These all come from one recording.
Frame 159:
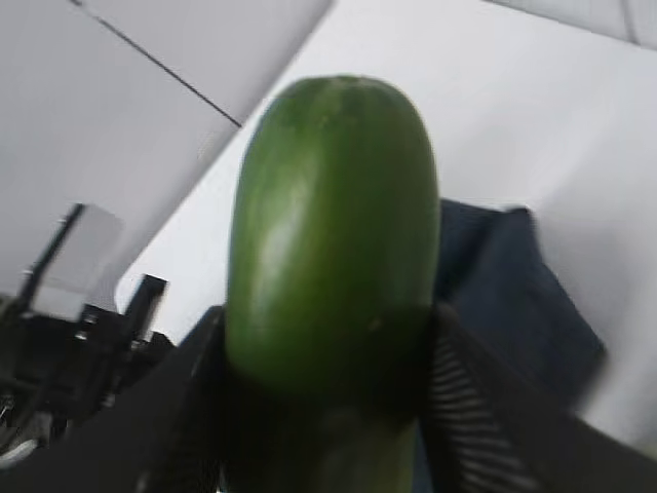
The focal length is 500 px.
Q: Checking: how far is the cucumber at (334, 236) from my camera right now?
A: 8.2cm
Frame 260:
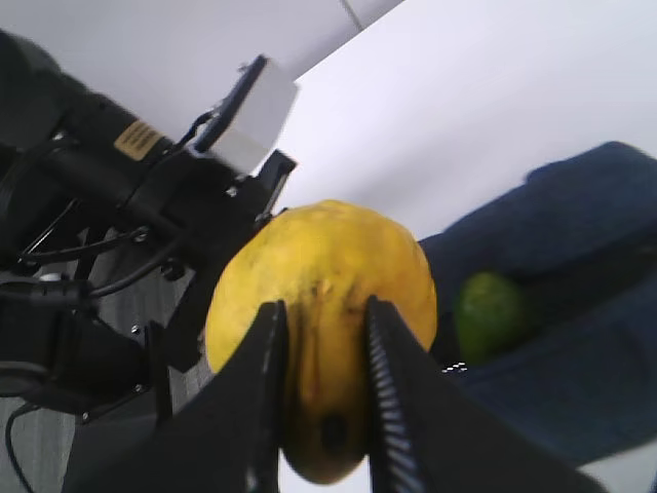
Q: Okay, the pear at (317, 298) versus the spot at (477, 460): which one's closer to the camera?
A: The spot at (477, 460)
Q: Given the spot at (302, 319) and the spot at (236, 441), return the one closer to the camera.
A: The spot at (236, 441)
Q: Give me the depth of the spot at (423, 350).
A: 9.2cm
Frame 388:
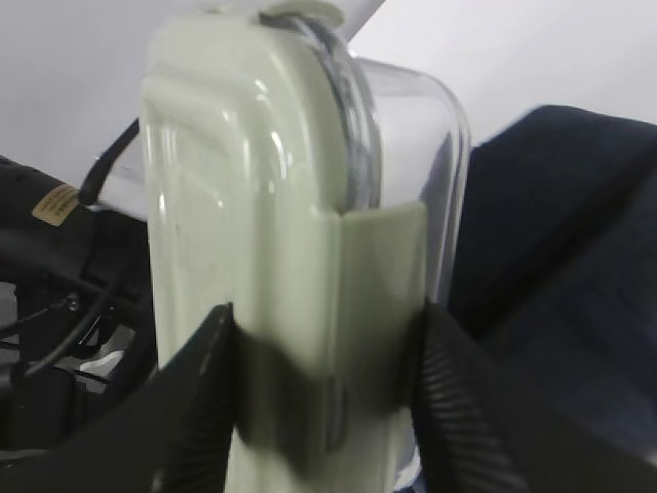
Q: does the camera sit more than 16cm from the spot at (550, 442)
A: No
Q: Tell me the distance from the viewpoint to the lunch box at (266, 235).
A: 9.2cm
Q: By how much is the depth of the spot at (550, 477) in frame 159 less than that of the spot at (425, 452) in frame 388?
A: 4.4cm
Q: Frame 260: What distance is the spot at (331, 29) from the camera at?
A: 68.6cm
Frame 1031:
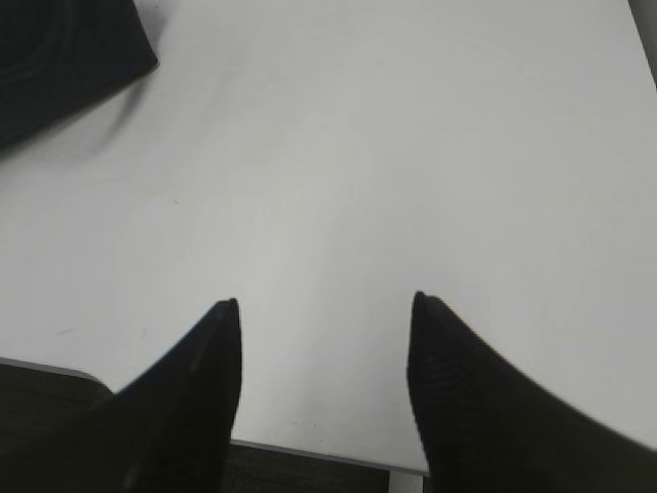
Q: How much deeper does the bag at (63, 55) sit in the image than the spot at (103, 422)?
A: 33.0cm
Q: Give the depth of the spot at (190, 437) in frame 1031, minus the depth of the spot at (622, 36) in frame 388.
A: -34.8cm
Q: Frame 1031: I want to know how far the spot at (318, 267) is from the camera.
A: 37.8cm
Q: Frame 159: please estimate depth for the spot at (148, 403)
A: 7.7cm
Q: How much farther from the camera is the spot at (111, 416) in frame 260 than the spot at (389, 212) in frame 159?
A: 45.7cm
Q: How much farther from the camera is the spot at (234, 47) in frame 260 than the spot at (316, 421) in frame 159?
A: 56.7cm
